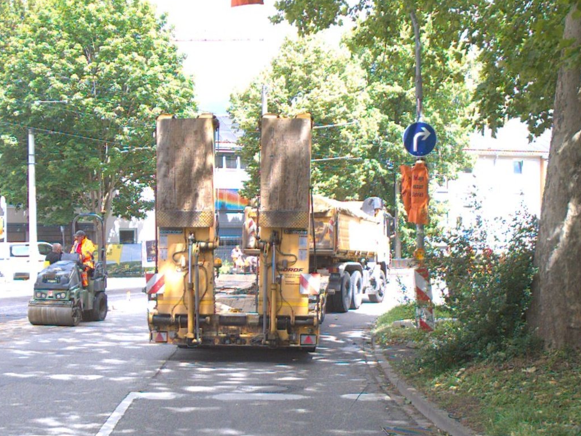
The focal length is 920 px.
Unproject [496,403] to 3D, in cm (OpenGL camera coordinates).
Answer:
(190, -163, -856)

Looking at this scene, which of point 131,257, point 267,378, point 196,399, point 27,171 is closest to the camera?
point 196,399

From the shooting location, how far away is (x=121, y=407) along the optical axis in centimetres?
940

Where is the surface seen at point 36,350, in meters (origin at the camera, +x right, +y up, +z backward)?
(-4.17, -2.06, -14.88)

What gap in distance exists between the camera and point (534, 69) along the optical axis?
1277cm

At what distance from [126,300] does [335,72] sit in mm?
32534

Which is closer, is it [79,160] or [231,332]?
[231,332]

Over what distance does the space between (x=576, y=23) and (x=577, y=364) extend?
3.71 meters

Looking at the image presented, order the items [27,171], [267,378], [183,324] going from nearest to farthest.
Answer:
[267,378] < [183,324] < [27,171]

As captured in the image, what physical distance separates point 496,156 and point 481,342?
216 ft

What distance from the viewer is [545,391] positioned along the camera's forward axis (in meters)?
8.72

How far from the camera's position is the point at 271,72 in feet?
185

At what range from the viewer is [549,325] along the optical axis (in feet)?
33.9

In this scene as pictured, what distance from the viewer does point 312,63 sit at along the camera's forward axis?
5451cm

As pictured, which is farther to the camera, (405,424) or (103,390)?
(103,390)

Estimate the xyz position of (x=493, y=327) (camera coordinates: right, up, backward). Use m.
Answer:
(2.30, -1.19, -10.58)

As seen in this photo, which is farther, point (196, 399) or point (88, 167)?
point (88, 167)

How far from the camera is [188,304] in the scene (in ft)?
42.5

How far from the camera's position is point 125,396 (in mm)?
10104

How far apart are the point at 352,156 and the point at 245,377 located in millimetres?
44732

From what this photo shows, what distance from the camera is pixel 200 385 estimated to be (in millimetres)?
11153

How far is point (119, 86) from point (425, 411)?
130 ft

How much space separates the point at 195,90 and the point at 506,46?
32119 millimetres
